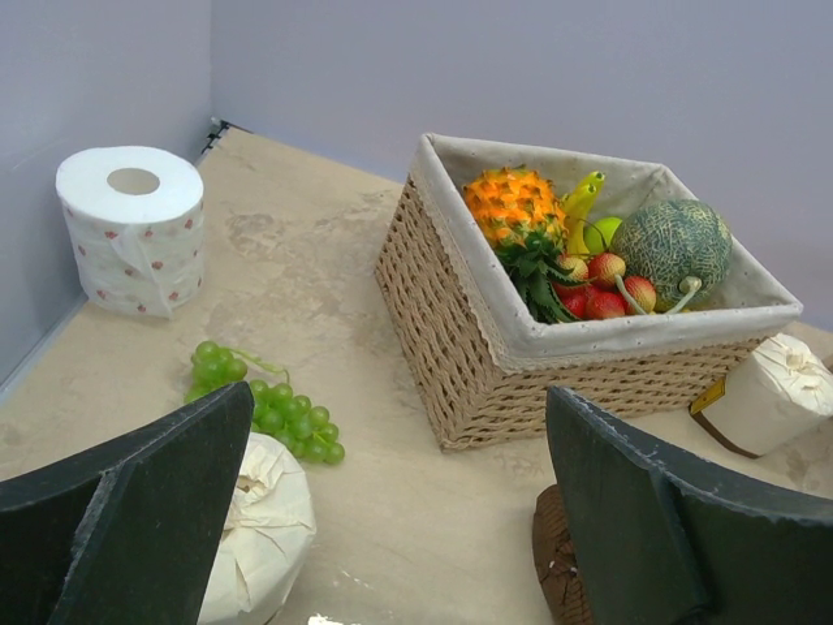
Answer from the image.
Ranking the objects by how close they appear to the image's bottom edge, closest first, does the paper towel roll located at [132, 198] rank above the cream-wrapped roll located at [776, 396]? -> no
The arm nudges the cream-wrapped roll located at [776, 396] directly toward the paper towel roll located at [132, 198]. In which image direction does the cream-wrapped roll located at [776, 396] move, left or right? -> left
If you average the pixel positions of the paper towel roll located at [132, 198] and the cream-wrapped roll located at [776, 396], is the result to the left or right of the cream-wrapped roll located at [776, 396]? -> left
